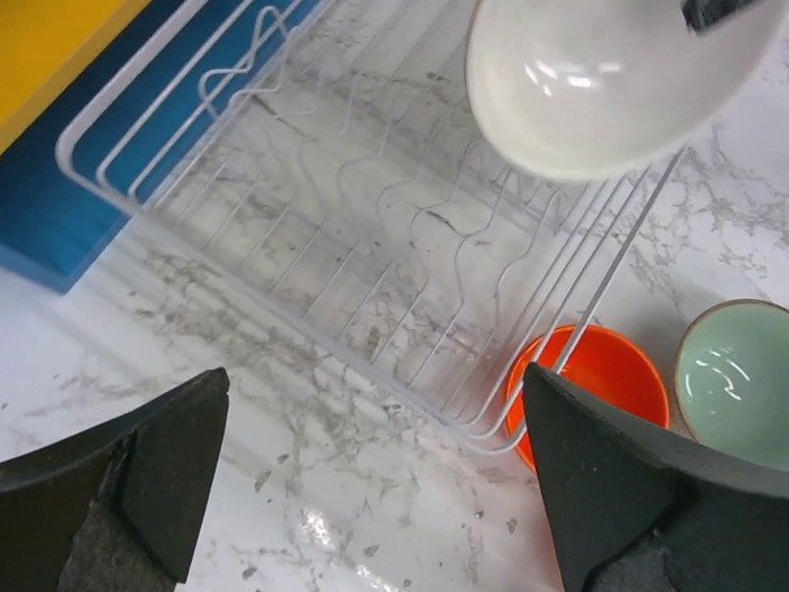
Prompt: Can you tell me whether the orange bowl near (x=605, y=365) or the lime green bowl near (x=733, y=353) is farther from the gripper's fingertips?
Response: the lime green bowl

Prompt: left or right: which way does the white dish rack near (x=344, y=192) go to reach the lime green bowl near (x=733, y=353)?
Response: right

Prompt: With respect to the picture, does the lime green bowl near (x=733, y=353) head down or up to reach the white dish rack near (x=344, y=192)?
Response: up

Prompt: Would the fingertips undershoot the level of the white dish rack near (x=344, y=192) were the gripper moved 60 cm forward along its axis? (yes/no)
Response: no

